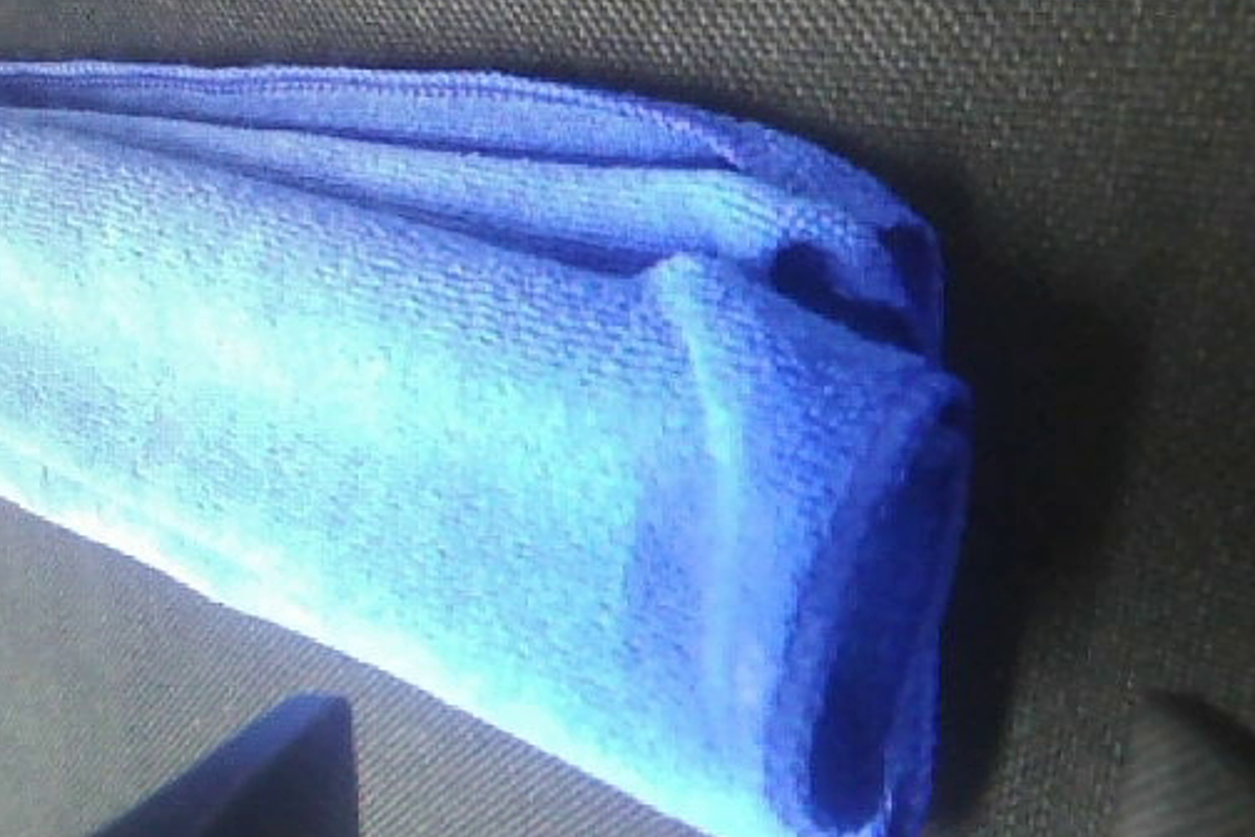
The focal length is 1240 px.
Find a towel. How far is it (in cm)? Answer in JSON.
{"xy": [541, 394], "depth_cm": 13.9}
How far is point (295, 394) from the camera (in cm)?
16.2
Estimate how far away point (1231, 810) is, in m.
0.098
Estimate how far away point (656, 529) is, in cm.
13.2
